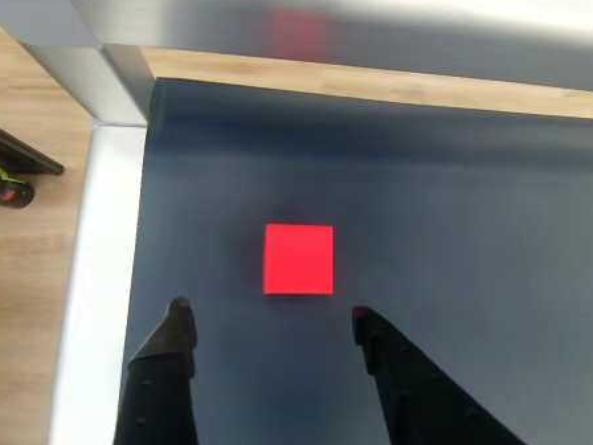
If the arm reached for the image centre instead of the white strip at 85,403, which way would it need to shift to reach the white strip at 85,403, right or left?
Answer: left
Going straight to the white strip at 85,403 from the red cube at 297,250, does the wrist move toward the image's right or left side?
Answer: left
